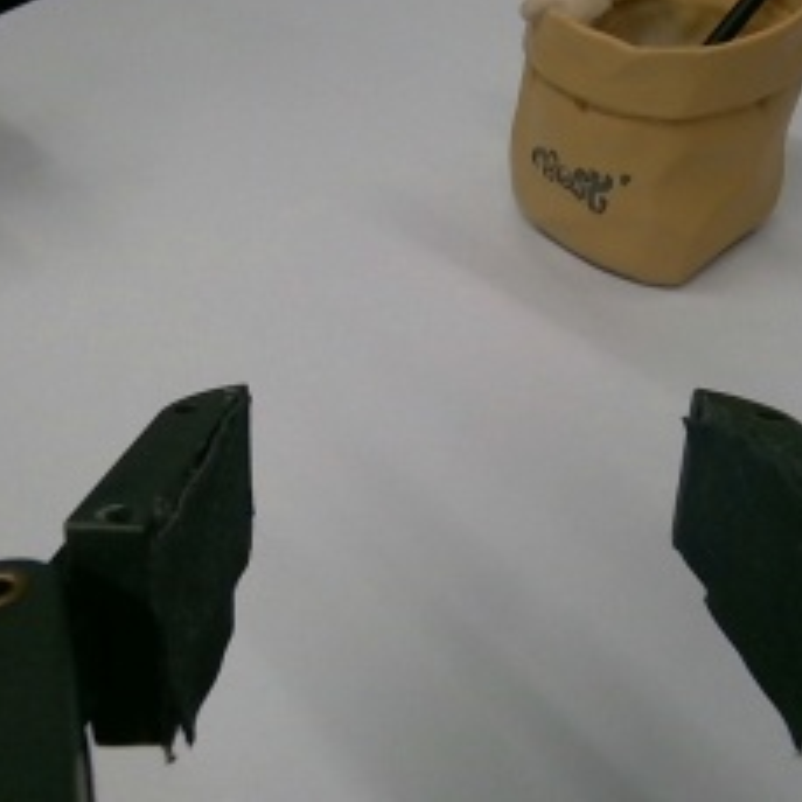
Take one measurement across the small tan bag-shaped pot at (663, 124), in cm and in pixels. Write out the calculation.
Physical span ~ 7.8 cm
Opposite edges: (513, 124), (786, 124)
Span in pixels = 786 - 513 = 273 px
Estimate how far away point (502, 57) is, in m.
0.353
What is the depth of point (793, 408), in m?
0.196
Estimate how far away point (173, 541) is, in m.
0.071
